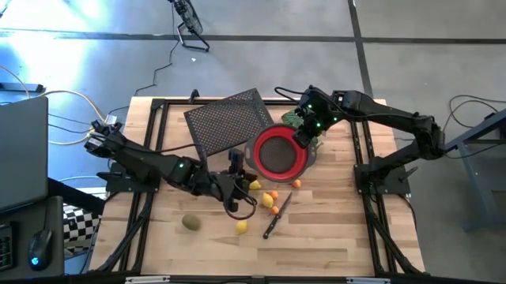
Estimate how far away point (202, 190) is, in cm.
59.6
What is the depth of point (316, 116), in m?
0.755
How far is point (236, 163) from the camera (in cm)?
68.6
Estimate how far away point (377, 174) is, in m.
0.900
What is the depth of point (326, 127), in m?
0.760
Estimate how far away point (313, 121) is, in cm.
77.1
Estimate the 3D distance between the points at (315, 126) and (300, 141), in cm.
7.0
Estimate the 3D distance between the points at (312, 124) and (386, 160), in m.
0.310
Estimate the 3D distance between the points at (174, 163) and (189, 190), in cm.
7.6
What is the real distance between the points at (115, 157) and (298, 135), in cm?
54.8
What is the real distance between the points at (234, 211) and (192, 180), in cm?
17.6
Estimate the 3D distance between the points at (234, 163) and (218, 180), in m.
0.110
